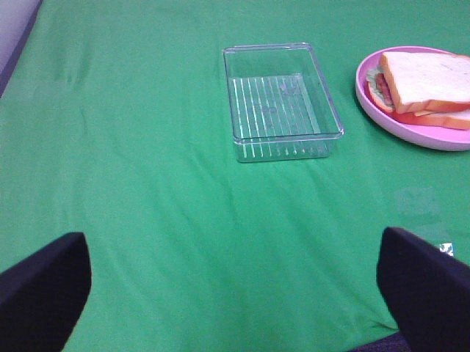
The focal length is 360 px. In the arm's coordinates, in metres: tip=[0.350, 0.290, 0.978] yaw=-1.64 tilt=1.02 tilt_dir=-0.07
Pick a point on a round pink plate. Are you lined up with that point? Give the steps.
Round pink plate: pixel (441, 138)
Spot straight below the gripper: below the image
Error right in the image ≈ 0.262 m
Error up in the image ≈ 0.249 m
Image right, in the arm's axes = (cos(yaw), sin(yaw)) = (cos(-1.64), sin(-1.64)) = (-0.069, -0.998)
Image up, in the arm's axes = (-sin(yaw), cos(yaw)) = (0.998, -0.069)
Move = error right × image right + error up × image up = 0.262 × (-0.069, -0.998) + 0.249 × (0.998, -0.069) = (0.230, -0.279) m
Target = tip + move = (0.350, 0.290) + (0.230, -0.279) = (0.580, 0.011) m
Distance to move = √(0.230² + (-0.279)²) = 0.362 m
Lined up (within 0.02 m)? 0.362 ≥ 0.02, so no
